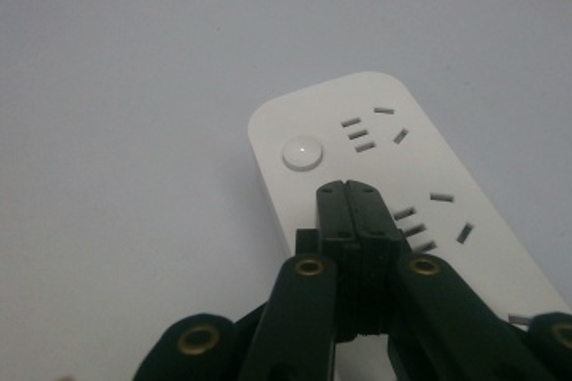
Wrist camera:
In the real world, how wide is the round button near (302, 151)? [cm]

approx. 1.5 centimeters

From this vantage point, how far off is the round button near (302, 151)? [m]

approx. 0.131 meters

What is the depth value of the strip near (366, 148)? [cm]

approx. 13.6 centimeters

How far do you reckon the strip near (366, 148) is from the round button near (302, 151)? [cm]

approx. 2.5 centimeters

